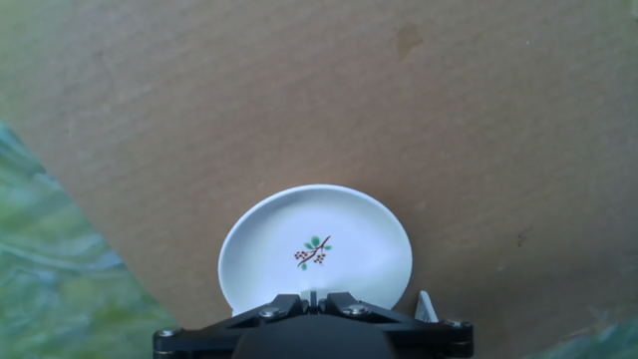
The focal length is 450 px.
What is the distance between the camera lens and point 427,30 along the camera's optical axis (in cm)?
20.3

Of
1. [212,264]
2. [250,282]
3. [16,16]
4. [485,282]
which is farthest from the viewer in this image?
[485,282]

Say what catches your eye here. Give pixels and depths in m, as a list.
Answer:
- plate (314, 248): 0.231 m

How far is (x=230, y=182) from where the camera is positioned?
0.763 feet

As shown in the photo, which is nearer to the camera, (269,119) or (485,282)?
(269,119)

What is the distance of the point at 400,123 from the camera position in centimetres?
22.3

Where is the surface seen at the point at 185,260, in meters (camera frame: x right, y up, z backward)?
(-0.077, -0.048, -0.255)

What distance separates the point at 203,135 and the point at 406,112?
0.099m

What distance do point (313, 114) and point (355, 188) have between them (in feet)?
0.158

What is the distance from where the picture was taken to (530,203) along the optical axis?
0.252 m

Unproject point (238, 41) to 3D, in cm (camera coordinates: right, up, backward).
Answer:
(-3.7, 5.9, -20.0)

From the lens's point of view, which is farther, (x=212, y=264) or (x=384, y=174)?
(x=212, y=264)

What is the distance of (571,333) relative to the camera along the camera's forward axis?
0.308 m

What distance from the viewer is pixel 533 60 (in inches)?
8.42

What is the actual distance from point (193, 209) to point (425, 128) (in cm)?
12.8

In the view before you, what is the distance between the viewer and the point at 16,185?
0.754 feet

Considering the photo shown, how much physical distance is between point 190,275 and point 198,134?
0.293 ft

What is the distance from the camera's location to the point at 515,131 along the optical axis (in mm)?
230
